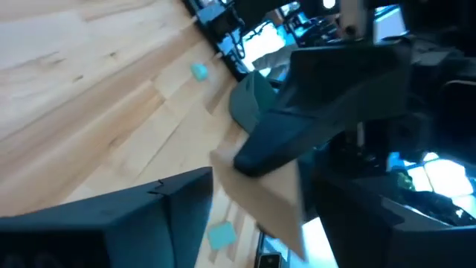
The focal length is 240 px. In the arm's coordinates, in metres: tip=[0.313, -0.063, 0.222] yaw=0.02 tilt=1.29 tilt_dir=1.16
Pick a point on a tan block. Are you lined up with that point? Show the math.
Tan block: pixel (253, 182)
Spot straight below the gripper: (262, 178)
Gap right in the image ≈ -0.013 m
Gap up in the image ≈ -0.009 m
Image right, in the arm's axes = (cos(yaw), sin(yaw)) = (cos(0.02), sin(0.02)) = (1.000, 0.020)
Image up, in the arm's axes = (-sin(yaw), cos(yaw)) = (-0.020, 1.000)
Move = gap right × image right + gap up × image up = -0.013 × (1.000, 0.020) + (-0.009) × (-0.020, 1.000) = (-0.013, -0.009) m
Goal = tip + move = (0.313, -0.063) + (-0.013, -0.009) = (0.300, -0.072) m
Length of the move = √((-0.013)² + (-0.009)²) = 0.016 m
Lined up (within 0.02 m)? 0.016 < 0.02, so yes
